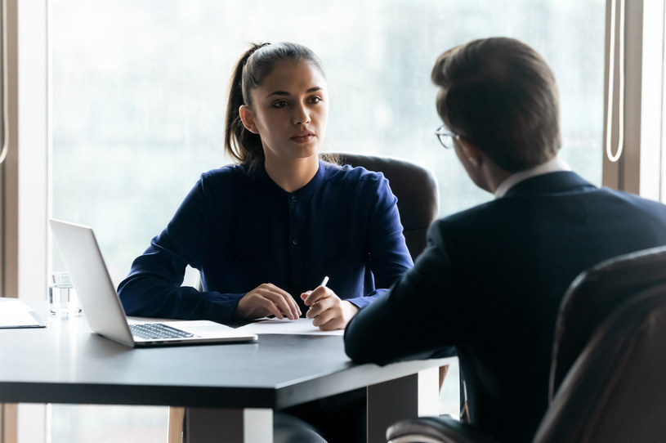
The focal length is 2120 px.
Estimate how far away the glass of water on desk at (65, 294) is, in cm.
472.7
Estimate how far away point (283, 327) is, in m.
4.540
